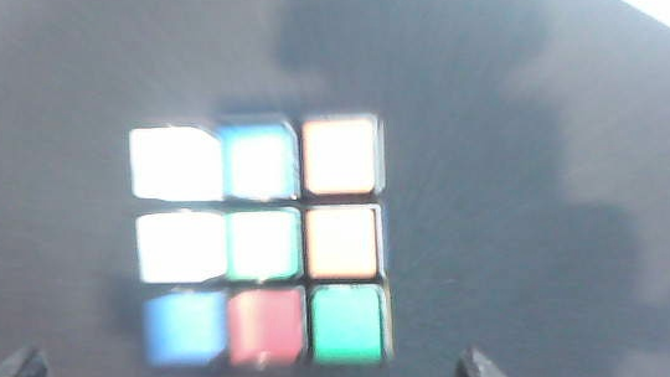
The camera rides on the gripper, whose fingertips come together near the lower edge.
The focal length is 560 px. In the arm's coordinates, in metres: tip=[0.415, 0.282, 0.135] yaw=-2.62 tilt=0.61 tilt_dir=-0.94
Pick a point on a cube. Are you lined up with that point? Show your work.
Cube: pixel (261, 241)
Going straight down, the gripper lands at: (286, 310)
Error right in the picture ≈ -0.007 m
Error up in the picture ≈ 0.017 m
Picture right, in the arm's axes = (cos(yaw), sin(yaw)) = (cos(-2.62), sin(-2.62)) = (-0.867, -0.498)
Picture up, in the arm's axes = (-sin(yaw), cos(yaw)) = (0.498, -0.867)
Move = error right × picture right + error up × picture up = -0.007 × (-0.867, -0.498) + 0.017 × (0.498, -0.867) = (0.015, -0.011) m
Goal = tip + move = (0.415, 0.282) + (0.015, -0.011) = (0.430, 0.271) m
Length of the move = √(0.015² + (-0.011)²) = 0.019 m
Lined up (within 0.02 m)? 0.019 < 0.02, so yes
